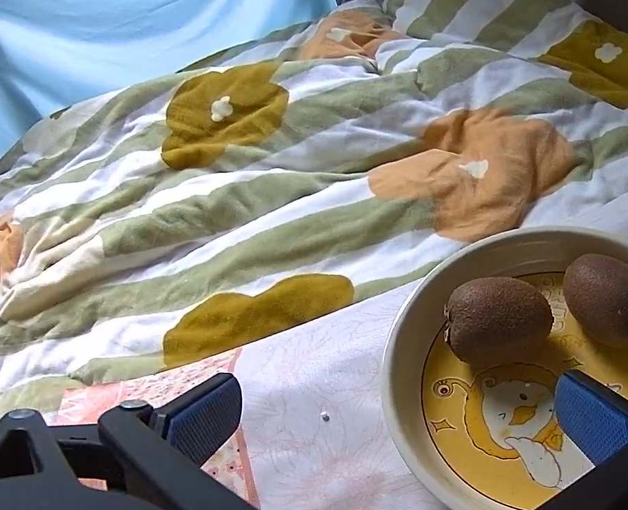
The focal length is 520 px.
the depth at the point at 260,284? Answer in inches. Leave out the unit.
25.9
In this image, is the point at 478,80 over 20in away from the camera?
yes
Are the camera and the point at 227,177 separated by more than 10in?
yes
